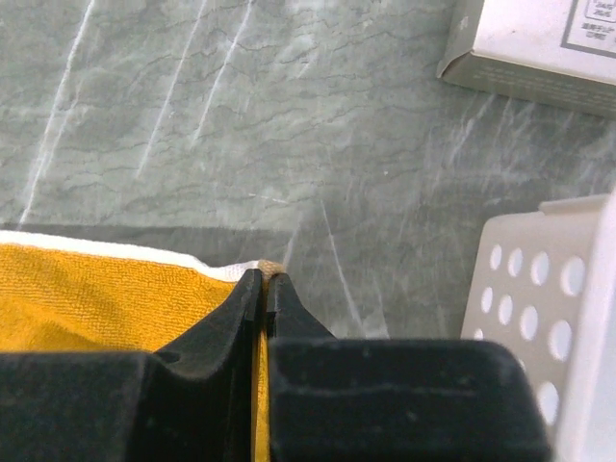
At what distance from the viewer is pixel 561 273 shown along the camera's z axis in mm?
101

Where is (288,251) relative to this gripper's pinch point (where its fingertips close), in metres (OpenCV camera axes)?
(0.006, -0.010, 0.019)

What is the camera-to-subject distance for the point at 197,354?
0.074m

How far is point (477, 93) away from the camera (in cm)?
16.4

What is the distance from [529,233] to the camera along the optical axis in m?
0.122

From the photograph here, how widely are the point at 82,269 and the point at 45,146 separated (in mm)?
55

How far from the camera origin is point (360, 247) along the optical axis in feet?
0.549

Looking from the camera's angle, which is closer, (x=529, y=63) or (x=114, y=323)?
(x=529, y=63)

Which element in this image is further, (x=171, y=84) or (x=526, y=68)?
(x=171, y=84)

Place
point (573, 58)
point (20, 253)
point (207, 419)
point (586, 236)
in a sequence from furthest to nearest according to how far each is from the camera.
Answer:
1. point (20, 253)
2. point (573, 58)
3. point (586, 236)
4. point (207, 419)

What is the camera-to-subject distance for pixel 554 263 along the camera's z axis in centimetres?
10.5

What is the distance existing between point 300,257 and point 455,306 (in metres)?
0.064

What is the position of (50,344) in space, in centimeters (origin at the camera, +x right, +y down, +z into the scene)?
(-10.8, 4.7, 16.8)

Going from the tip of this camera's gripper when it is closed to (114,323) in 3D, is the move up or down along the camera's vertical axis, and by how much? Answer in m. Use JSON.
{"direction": "down", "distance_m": 0.020}

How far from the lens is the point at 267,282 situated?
0.133 m

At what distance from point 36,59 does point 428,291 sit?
0.612ft

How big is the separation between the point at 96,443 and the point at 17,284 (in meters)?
0.170

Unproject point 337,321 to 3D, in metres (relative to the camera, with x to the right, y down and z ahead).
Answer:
(0.012, 0.036, 0.169)

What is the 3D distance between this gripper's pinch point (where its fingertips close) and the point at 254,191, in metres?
0.039

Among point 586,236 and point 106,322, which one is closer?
point 586,236

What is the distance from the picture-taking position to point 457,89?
0.164 meters

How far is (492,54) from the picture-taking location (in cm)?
13.1

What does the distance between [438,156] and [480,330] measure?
6.6 cm

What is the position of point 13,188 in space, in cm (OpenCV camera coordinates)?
(-12.4, -1.8, 16.8)

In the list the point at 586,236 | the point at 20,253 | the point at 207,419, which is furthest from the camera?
the point at 20,253

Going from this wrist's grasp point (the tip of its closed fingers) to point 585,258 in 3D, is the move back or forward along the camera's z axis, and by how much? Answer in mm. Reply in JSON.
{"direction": "back", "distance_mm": 56}

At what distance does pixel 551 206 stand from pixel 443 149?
0.192 feet
